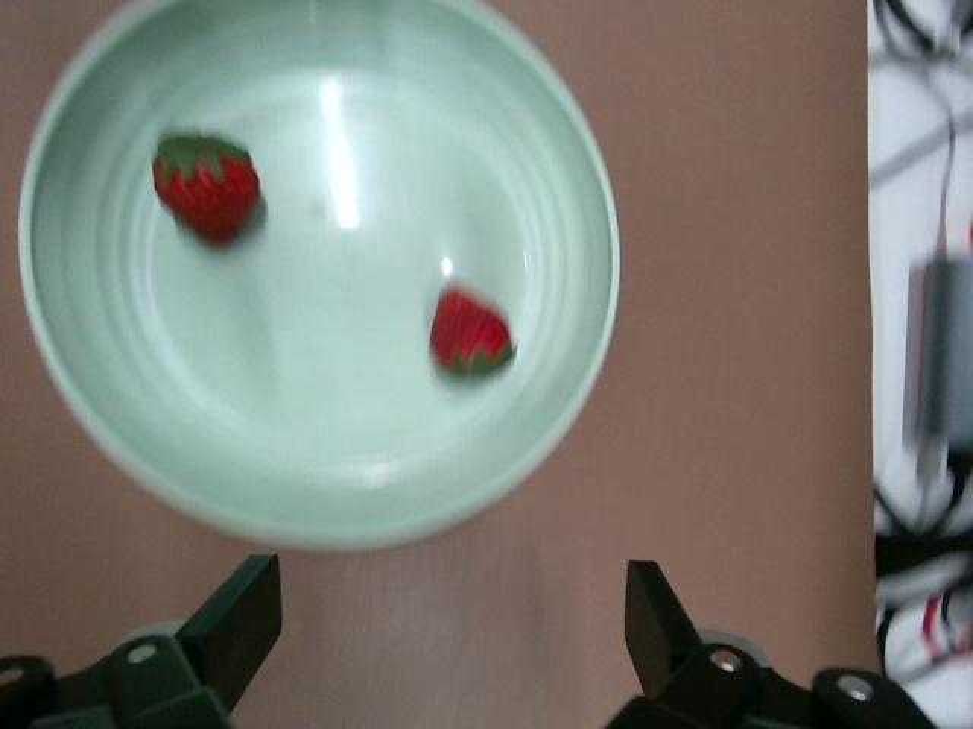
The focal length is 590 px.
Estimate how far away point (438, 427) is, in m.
0.236
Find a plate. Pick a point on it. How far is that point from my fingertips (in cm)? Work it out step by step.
Where the fingertips would meet: at (454, 593), depth ≈ 16.4 cm
Plate: at (570, 365), depth ≈ 23.2 cm
Ahead = object depth − fingertip depth = 23.2 − 16.4 = 6.8 cm
Right of the fingertips ≈ 4.2 cm
Down from the fingertips ≈ -6.5 cm
Straight-line distance = √(ahead² + right² + down²) = √(6.8² + 4.2² + (-6.5)²) = 10.3 cm
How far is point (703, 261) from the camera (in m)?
0.262
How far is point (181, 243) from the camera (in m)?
0.211
